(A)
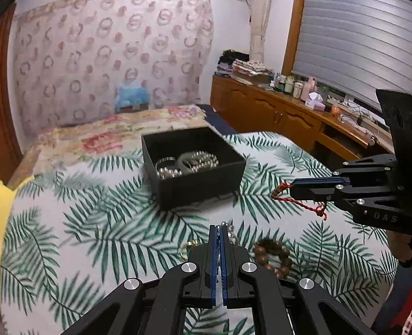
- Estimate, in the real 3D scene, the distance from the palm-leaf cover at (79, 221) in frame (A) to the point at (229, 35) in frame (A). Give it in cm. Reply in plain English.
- Estimated: 243.1 cm.
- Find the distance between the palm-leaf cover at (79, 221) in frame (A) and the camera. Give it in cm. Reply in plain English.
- Depth: 20.5 cm.
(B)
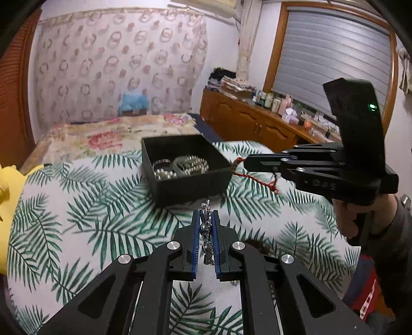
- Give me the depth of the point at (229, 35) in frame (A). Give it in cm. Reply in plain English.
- It's roughly 185.5 cm from the lens.
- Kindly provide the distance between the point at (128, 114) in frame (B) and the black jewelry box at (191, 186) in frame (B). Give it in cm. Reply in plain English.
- Around 176.1 cm, point to point.
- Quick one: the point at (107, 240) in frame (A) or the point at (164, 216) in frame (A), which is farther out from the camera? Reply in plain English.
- I'd go with the point at (164, 216) in frame (A).
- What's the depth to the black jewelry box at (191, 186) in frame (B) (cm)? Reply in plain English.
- About 22.8 cm.
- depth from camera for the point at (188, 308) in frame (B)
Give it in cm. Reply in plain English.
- Approximately 12.6 cm.
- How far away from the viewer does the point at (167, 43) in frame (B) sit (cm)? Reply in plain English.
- It's about 141.3 cm away.
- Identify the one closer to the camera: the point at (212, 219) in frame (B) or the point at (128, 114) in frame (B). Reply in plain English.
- Looks like the point at (212, 219) in frame (B).
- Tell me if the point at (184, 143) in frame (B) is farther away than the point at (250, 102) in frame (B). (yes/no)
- no
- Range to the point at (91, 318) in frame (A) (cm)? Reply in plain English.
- About 3.8 cm from the camera.
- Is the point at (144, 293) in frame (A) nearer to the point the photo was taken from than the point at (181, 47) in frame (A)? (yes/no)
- yes
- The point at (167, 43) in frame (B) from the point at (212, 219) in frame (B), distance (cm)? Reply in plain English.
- Approximately 217.6 cm.
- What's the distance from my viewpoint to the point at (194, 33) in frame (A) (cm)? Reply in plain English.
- Its depth is about 170.3 cm.
